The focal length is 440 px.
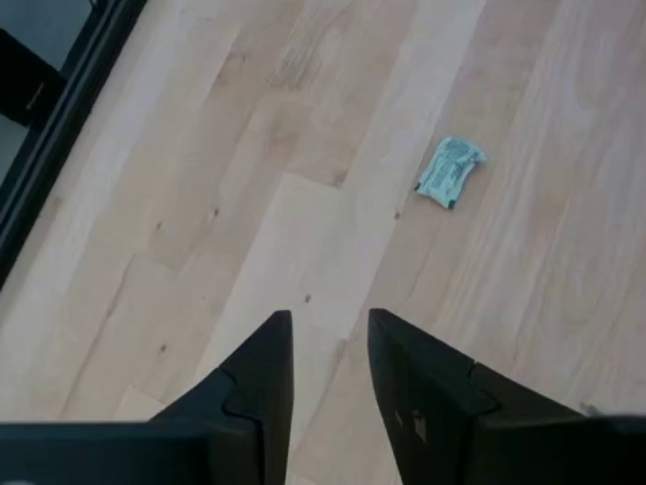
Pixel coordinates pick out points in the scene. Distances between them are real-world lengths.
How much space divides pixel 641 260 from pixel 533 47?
0.160 m

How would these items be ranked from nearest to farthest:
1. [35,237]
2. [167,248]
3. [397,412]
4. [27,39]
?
[397,412] → [167,248] → [35,237] → [27,39]

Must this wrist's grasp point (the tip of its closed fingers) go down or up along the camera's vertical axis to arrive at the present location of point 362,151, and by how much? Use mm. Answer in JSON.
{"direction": "up", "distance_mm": 87}

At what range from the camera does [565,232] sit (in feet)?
0.931

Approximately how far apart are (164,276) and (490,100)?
27.2 centimetres

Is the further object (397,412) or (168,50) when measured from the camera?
(168,50)

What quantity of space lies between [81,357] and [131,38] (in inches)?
11.67

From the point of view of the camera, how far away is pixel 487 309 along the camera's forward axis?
281 mm

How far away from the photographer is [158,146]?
1.195 feet

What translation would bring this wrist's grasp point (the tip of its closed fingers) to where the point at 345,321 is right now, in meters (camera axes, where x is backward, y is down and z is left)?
(-0.187, 0.033, -0.014)

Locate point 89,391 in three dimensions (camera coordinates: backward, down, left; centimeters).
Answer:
(-32.1, 11.6, 18.1)

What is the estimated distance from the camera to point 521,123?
1.008ft

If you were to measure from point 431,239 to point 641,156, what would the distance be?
136mm

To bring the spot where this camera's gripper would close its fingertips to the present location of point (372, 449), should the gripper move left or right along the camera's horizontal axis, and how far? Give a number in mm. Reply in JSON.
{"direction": "right", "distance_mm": 30}

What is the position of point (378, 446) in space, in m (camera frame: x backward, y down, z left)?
(-0.274, 0.127, -0.034)

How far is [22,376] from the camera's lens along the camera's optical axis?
33.7cm

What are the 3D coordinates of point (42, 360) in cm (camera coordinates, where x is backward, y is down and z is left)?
(-33.7, 9.7, 23.0)

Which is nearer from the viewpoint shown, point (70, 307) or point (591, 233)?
point (591, 233)

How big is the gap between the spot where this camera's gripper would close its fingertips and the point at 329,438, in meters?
0.201

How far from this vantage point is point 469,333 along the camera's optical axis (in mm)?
280

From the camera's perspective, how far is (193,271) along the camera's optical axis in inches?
12.93

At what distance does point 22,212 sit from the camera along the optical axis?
36.2 cm

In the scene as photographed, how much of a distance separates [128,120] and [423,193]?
26.5 centimetres

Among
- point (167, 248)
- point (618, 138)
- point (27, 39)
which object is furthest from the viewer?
point (27, 39)

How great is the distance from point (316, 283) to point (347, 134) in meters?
0.115

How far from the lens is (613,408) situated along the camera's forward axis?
10.06 inches

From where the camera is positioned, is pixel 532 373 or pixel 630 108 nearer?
pixel 532 373
